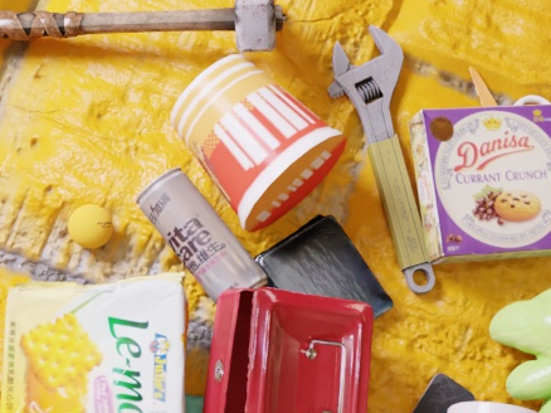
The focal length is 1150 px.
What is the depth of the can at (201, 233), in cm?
105.8
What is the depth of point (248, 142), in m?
0.998
